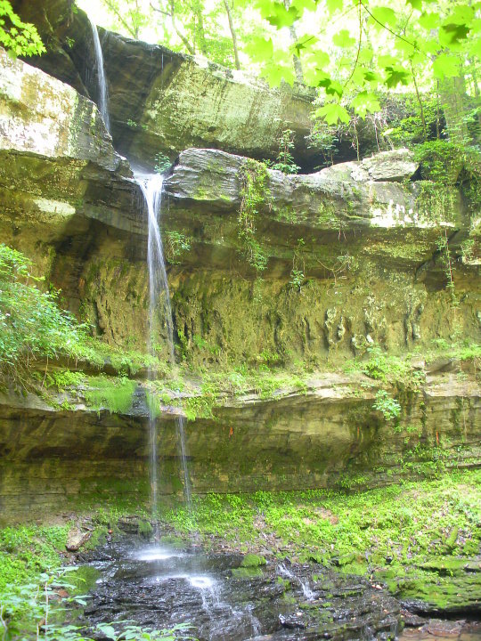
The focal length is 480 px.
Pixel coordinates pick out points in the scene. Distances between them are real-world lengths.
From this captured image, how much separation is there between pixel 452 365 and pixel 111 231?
820 cm

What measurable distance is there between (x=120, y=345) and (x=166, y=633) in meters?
6.54

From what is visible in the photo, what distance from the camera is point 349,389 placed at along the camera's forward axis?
10320mm

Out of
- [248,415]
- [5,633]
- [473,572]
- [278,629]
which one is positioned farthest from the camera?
[248,415]

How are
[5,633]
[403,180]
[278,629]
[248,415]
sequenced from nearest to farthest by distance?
1. [5,633]
2. [278,629]
3. [248,415]
4. [403,180]

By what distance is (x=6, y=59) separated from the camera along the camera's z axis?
24.6 feet

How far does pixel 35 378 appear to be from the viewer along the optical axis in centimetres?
750

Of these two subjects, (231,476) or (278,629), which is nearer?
(278,629)

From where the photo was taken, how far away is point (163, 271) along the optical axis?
395 inches

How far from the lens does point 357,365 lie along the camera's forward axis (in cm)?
1095

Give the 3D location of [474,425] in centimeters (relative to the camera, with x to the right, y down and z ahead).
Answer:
(551, 247, 1121)

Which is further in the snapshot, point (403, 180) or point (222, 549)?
point (403, 180)

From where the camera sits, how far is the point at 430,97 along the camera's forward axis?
13.0 meters

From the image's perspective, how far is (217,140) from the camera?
12375 mm

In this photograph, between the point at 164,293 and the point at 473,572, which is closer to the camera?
the point at 473,572

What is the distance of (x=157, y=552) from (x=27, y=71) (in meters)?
8.19

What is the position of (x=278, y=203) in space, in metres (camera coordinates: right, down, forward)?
(0.79, -2.44, 9.89)

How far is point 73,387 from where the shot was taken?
7875mm

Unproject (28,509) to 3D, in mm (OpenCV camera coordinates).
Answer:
(-3448, 3085, 7746)

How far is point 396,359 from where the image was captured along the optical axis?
11109 mm

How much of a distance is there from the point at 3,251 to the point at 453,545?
911 centimetres

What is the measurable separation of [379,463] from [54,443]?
23.1 ft

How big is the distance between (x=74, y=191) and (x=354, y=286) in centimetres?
685
